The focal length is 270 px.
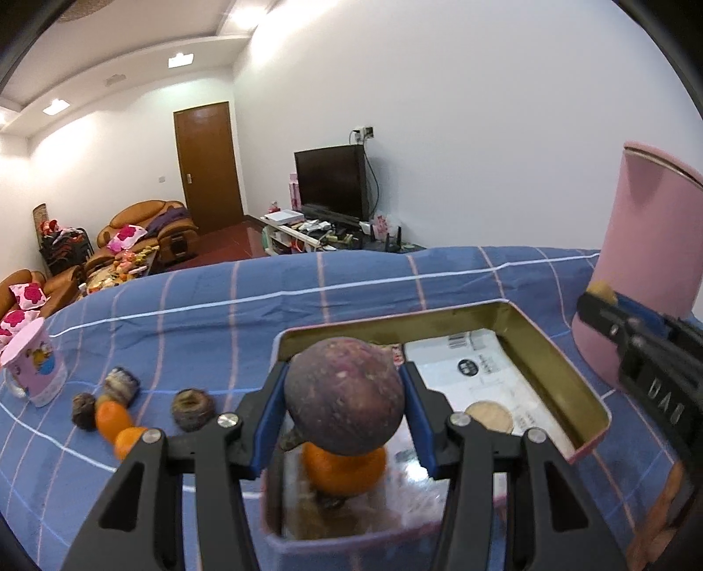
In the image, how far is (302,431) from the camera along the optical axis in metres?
0.091

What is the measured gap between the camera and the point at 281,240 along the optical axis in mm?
2065

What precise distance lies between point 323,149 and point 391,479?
1.749m

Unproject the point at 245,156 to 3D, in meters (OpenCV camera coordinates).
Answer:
(-1.441, -2.113, 3.351)

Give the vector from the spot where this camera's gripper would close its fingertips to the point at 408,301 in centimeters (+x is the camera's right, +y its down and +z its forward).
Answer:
(6.0, -3.4, 11.3)

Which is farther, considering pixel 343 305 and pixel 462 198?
pixel 462 198

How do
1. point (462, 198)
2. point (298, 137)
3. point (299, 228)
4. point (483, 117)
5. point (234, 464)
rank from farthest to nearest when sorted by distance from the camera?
point (298, 137), point (299, 228), point (462, 198), point (483, 117), point (234, 464)

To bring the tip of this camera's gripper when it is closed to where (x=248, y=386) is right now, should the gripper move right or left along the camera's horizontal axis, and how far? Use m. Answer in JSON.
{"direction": "left", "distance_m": 0.080}

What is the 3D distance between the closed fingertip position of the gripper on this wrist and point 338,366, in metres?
0.043

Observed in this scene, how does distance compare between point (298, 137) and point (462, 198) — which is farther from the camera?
point (298, 137)

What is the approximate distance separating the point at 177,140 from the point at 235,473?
14.601 feet

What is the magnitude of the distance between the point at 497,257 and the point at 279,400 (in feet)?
0.885

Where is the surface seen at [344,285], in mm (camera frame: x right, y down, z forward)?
(1, -14, 250)

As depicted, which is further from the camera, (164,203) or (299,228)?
(164,203)

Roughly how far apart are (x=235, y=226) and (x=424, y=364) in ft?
14.286

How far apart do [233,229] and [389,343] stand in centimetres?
409.1

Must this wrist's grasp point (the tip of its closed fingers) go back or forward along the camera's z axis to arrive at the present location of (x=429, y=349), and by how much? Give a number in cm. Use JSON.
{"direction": "forward", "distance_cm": 9.0}

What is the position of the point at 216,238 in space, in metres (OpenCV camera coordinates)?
(-1.817, -0.889, 3.482)

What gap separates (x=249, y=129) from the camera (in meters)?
2.912

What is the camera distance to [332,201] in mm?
1663

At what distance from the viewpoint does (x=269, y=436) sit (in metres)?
0.079

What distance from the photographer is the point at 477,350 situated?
219mm

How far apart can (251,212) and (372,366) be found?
4219mm

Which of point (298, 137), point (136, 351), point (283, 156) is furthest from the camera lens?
point (283, 156)

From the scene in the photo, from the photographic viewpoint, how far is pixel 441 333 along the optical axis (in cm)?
22.4

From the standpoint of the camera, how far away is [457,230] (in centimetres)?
115.3

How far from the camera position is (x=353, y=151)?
1313 millimetres
